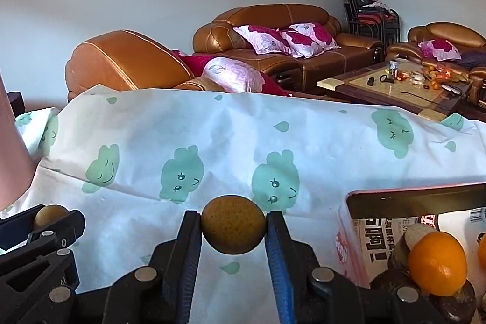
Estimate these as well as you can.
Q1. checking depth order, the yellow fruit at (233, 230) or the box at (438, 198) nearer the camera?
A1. The yellow fruit

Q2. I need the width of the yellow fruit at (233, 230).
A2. 3 centimetres

